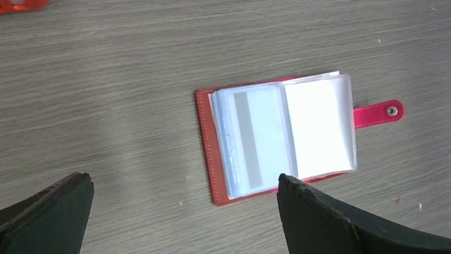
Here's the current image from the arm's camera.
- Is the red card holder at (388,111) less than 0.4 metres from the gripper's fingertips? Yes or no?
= Yes
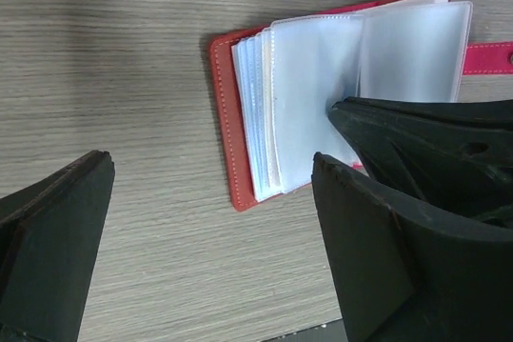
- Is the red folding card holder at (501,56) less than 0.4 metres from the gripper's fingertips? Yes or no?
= Yes
